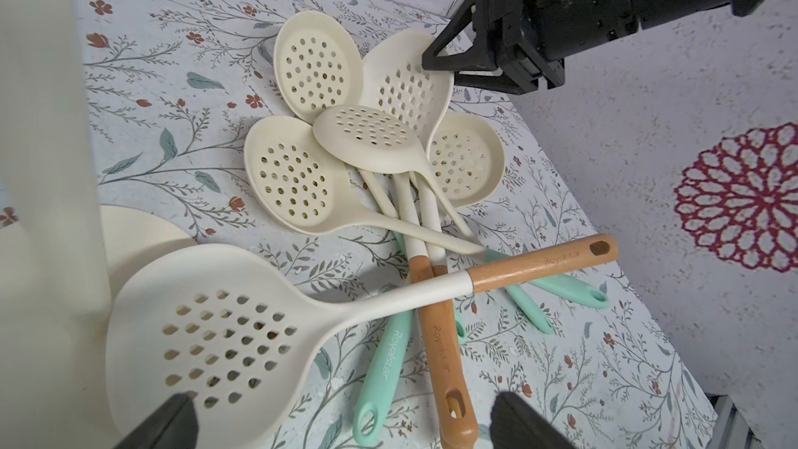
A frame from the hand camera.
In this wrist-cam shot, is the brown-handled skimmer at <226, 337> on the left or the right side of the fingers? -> left
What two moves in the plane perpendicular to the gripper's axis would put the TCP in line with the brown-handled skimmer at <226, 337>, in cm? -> left 7.7 centimetres; down 6.8 centimetres
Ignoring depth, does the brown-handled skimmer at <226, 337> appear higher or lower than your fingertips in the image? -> higher
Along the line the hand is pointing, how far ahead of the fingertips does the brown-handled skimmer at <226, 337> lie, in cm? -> 9.4 centimetres
